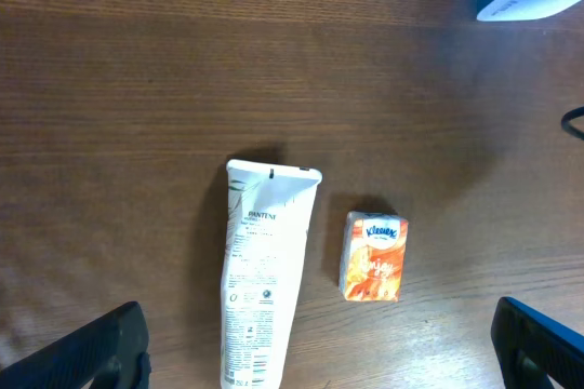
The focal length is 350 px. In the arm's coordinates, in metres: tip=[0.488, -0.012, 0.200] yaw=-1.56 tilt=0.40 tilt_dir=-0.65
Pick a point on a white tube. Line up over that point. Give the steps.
White tube: at (271, 193)
Spot straight below the gripper: (261, 207)
Offset right in the image ≈ 0.008 m
Offset up in the image ≈ 0.010 m
Image right, in the arm's axes = (cos(yaw), sin(yaw)) = (cos(-1.56), sin(-1.56)) = (0.011, -1.000)
Image up, in the arm's axes = (-sin(yaw), cos(yaw)) = (1.000, 0.011)
Move = offset right × image right + offset up × image up = 0.008 × (0.011, -1.000) + 0.010 × (1.000, 0.011) = (0.010, -0.008) m
Target = tip + move = (0.488, -0.012) + (0.010, -0.008) = (0.498, -0.020) m
Distance to move = √(0.010² + (-0.008)²) = 0.013 m
Lined up before moving (within 0.02 m)? 0.013 < 0.02, so yes
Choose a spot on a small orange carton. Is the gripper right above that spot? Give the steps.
Small orange carton: at (375, 230)
Spot straight below the gripper: (261, 207)
Offset right in the image ≈ 0.096 m
Offset up in the image ≈ -0.024 m
Image right, in the arm's axes = (cos(yaw), sin(yaw)) = (cos(-1.56), sin(-1.56)) = (0.011, -1.000)
Image up, in the arm's axes = (-sin(yaw), cos(yaw)) = (1.000, 0.011)
Move = offset right × image right + offset up × image up = 0.096 × (0.011, -1.000) + (-0.024) × (1.000, 0.011) = (-0.023, -0.096) m
Target = tip + move = (0.488, -0.012) + (-0.023, -0.096) = (0.465, -0.108) m
Distance to move = √((-0.023)² + (-0.096)²) = 0.099 m
Lined up (within 0.02 m)? 0.099 ≥ 0.02, so no
